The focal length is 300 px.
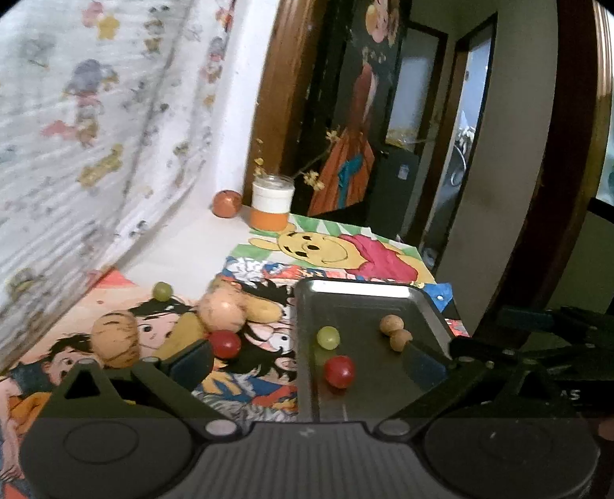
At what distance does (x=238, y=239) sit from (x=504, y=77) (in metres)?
1.618

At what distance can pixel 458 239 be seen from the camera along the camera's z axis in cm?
155.3

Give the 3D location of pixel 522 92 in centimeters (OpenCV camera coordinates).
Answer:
(100.5, -76.1, 96.2)

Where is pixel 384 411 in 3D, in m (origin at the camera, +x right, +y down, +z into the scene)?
(0.074, 0.152, 0.243)

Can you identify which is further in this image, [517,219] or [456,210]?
[456,210]

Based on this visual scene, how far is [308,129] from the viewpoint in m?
0.857

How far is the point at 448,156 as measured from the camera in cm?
221.1

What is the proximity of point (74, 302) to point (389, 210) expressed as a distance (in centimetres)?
200.3

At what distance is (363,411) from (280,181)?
0.462 meters

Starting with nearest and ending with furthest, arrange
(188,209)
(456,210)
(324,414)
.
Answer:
(324,414), (188,209), (456,210)

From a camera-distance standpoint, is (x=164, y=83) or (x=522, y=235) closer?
(x=164, y=83)

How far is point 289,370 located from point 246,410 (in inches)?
2.71

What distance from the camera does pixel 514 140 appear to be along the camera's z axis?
1.046 metres

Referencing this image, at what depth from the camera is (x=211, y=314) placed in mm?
277

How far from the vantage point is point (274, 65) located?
0.568 metres

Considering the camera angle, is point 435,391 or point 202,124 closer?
point 435,391

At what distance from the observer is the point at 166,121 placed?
362mm

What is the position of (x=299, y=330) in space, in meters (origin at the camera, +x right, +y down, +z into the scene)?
(-0.009, 0.091, 0.326)

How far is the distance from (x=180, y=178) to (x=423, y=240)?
2412 millimetres

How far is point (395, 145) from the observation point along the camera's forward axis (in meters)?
1.969

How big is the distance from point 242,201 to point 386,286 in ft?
1.220

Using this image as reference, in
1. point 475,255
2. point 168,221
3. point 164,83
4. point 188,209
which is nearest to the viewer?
point 164,83

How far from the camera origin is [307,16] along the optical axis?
519 mm
